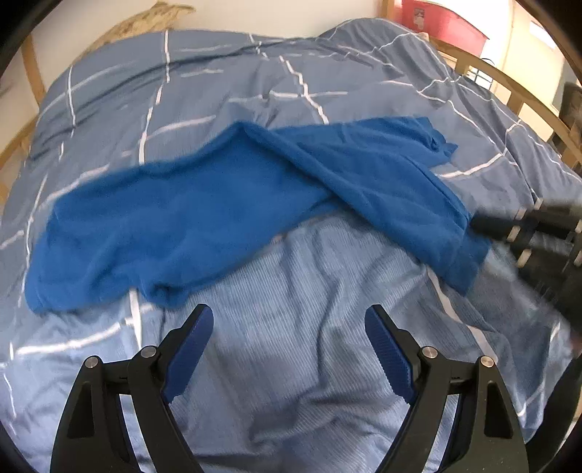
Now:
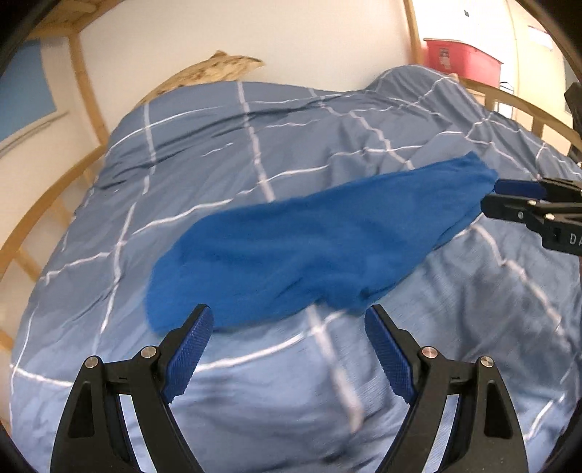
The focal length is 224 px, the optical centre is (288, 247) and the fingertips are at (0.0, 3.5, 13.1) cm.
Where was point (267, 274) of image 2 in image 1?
[90, 258]
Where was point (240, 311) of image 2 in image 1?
[72, 294]
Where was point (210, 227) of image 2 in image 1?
[67, 202]
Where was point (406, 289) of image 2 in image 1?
[242, 282]
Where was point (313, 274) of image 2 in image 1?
[124, 258]
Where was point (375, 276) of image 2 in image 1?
[175, 266]
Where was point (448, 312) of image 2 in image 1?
[306, 319]
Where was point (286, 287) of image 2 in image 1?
[99, 274]
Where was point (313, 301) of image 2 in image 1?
[131, 287]
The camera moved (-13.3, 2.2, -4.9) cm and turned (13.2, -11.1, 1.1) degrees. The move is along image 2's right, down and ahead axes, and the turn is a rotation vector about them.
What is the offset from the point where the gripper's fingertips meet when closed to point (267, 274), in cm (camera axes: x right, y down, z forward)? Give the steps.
Same point in image 1: (90, 258)
Lens distortion: too large to triangulate
Depth by eye ≈ 22.6 cm
Right of the camera = (x − centre x) × depth / focal length = (267 − 288) × 22.6 / 224 = -2.1 cm
Down from the camera = (y − centre y) × depth / focal length = (274 − 247) × 22.6 / 224 = 2.7 cm
From the fingertips = (right, down, depth) − fingertips = (-2.1, 2.7, 22.6) − (0.0, 3.5, 13.1) = (-2.1, -0.8, 9.5) cm
Would the fingertips close on that exact spot? no
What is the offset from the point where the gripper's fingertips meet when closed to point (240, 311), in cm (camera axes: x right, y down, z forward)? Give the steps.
Same point in image 1: (72, 294)
Lens distortion: too large to triangulate
Depth by eye ≈ 20.6 cm
Right of the camera ≈ -4.6 cm
Down from the camera ≈ 6.2 cm
From the fingertips = (right, down, depth) − fingertips = (-4.6, 6.2, 20.6) − (0.0, 3.5, 13.1) = (-4.6, 2.7, 7.5) cm
Would the fingertips close on that exact spot? no
